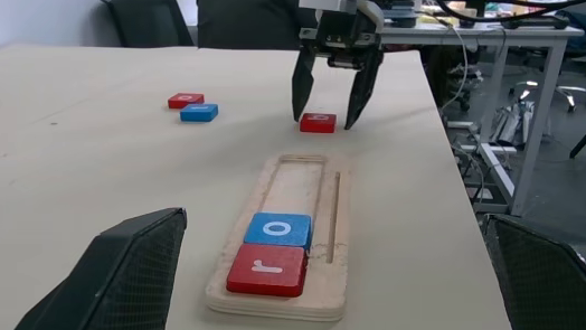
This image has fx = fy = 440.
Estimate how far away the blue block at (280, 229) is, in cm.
23.1
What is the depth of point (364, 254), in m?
0.234
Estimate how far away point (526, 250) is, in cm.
8.3
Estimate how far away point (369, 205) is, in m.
0.281
